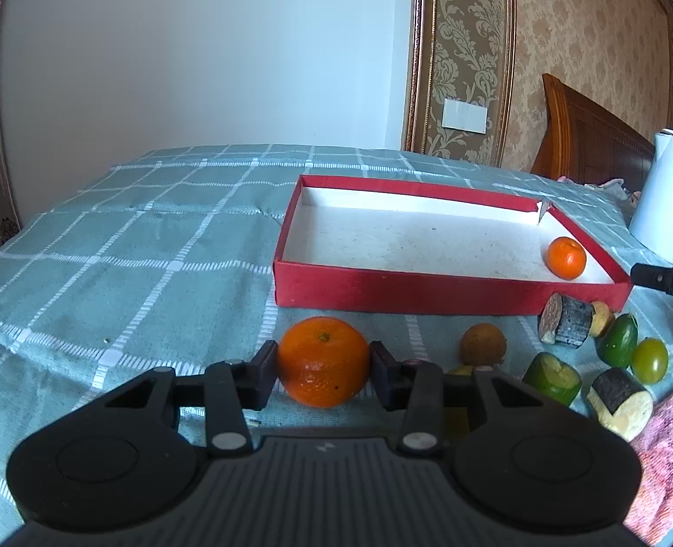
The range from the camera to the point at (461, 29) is 70.2 centimeters.
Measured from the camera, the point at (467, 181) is 51.1 centimeters away.
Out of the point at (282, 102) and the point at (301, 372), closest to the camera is the point at (301, 372).
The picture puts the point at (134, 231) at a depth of 28.1 centimeters.
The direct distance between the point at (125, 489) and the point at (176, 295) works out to 18.5 centimeters.
